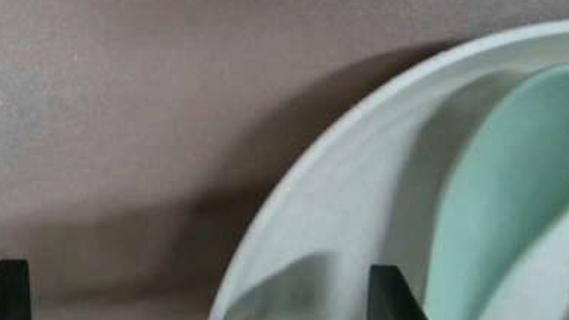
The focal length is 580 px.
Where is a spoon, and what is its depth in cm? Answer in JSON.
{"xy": [520, 180], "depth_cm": 15.3}
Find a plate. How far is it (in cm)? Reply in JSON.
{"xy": [348, 208], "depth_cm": 15.9}
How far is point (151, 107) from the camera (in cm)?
15.5
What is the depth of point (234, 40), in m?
0.155
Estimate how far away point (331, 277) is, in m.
0.161
